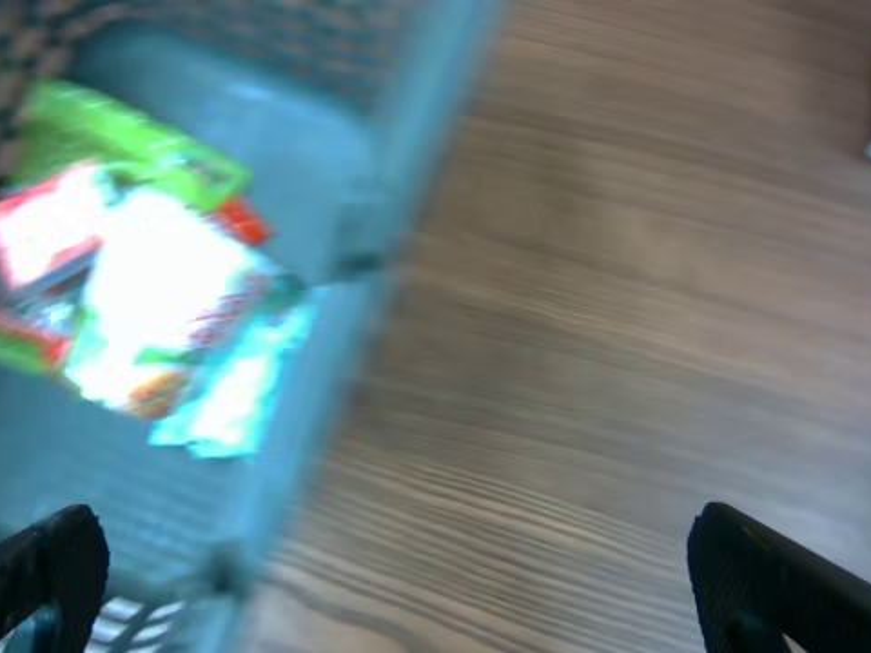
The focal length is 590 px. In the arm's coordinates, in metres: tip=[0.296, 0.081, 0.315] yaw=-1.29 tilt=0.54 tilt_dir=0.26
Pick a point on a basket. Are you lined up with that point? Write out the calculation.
Basket: at (316, 84)
Spot straight below the gripper: (394, 413)
Offset right in the picture ≈ -0.054 m
Offset up in the picture ≈ 0.222 m
Picture right, in the arm's axes = (cos(yaw), sin(yaw)) = (cos(-1.29), sin(-1.29)) = (0.277, -0.961)
Picture up, in the arm's axes = (-sin(yaw), cos(yaw)) = (0.961, 0.277)
Move = offset right * picture right + offset up * picture up = -0.054 * (0.277, -0.961) + 0.222 * (0.961, 0.277) = (0.198, 0.113) m
Target = tip + move = (0.296, 0.081) + (0.198, 0.113) = (0.494, 0.194) m
Length of the move = sqrt(0.198^2 + 0.113^2) = 0.228 m
Lined up (within 0.02 m)? 0.228 >= 0.02, so no
